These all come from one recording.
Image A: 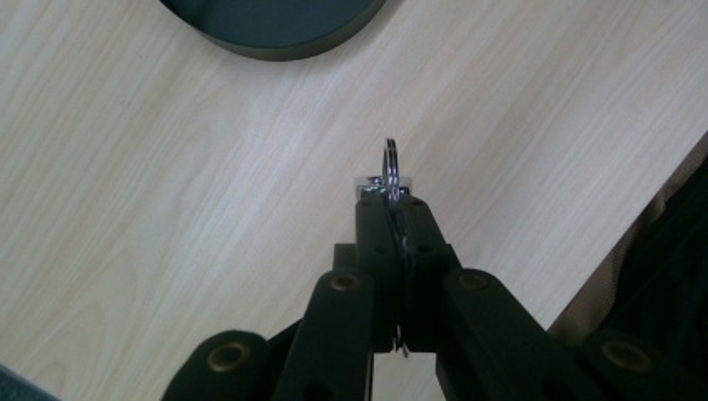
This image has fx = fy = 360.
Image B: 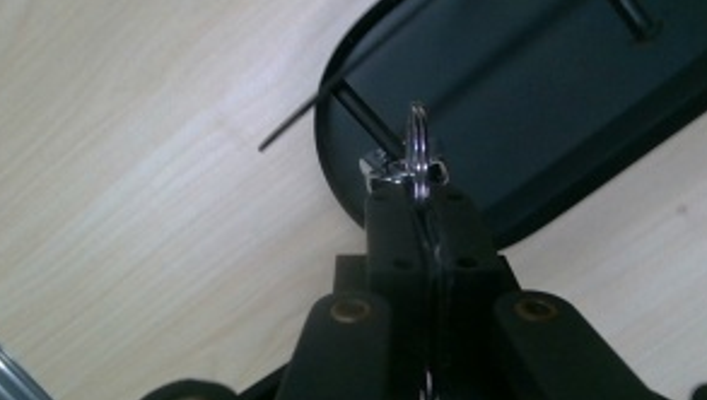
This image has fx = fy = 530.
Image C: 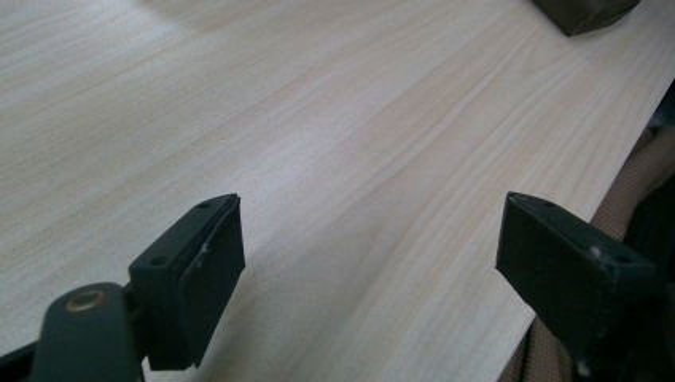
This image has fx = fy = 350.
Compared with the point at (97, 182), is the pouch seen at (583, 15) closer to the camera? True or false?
false
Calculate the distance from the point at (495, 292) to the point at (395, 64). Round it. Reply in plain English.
The point at (395, 64) lies at a distance from the point at (495, 292) of about 12 cm.
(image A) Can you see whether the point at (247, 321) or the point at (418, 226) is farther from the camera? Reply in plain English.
Between the point at (247, 321) and the point at (418, 226), the more distant from the lens is the point at (247, 321).
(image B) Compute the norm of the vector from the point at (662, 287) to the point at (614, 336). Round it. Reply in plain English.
The segment joining the point at (662, 287) and the point at (614, 336) has a length of 4 cm.
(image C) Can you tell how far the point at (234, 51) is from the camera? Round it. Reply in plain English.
Measured from the camera, the point at (234, 51) is 16 cm away.
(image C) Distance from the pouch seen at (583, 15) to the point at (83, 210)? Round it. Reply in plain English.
The segment joining the point at (83, 210) and the pouch seen at (583, 15) has a length of 28 cm.
